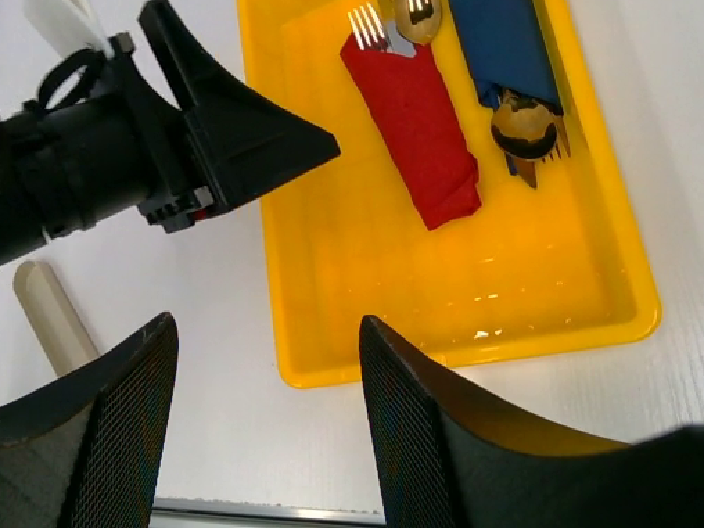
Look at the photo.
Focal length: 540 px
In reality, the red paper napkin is 0.06m wide.
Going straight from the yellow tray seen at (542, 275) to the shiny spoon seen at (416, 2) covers 0.25m.
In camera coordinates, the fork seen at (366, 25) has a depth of 0.48m.
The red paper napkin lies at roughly 0.43m from the camera.
